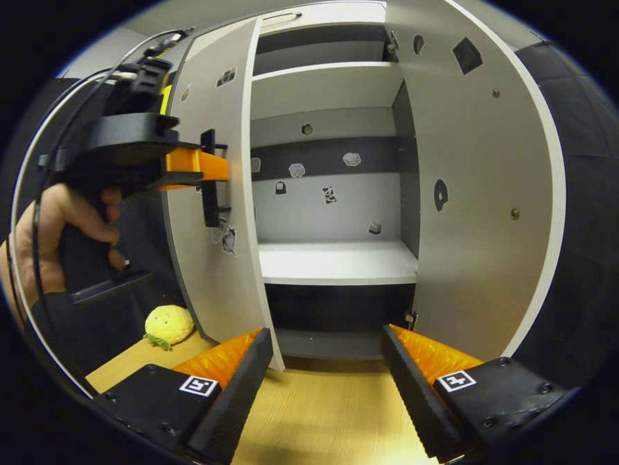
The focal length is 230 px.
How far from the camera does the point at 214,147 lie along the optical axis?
23.2 centimetres

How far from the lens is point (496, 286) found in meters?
0.119

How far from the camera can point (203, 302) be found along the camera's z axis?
1.295 ft

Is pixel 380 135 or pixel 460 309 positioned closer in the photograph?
pixel 460 309

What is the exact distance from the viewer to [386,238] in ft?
2.102

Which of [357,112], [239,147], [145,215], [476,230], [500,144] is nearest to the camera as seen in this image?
[500,144]

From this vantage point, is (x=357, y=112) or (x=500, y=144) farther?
(x=357, y=112)

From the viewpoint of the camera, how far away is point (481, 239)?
0.147 metres

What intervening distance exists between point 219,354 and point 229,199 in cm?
21.3

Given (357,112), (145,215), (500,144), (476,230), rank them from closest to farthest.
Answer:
(500,144) < (476,230) < (357,112) < (145,215)

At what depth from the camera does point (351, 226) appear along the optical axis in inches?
25.80

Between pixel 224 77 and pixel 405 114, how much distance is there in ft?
1.290

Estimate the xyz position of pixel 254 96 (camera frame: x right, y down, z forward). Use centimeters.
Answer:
(-14.9, -39.7, 46.2)

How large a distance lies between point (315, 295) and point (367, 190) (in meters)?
0.399

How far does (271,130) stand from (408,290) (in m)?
0.647

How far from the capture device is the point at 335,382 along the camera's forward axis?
0.421 metres

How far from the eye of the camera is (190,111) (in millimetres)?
285

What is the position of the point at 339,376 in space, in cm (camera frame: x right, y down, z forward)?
(6.7, 40.8, 44.1)

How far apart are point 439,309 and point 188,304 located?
1.645ft

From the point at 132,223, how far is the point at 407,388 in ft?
3.426

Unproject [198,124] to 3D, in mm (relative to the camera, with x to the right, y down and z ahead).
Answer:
(-176, -189, 276)

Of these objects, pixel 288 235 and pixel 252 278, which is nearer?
pixel 252 278

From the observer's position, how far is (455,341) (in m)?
0.175
